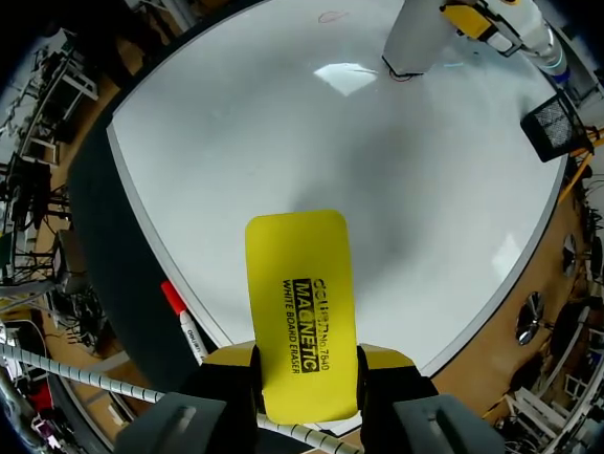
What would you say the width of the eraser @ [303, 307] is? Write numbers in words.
Five centimetres.
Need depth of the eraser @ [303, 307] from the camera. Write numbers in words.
Ten centimetres.
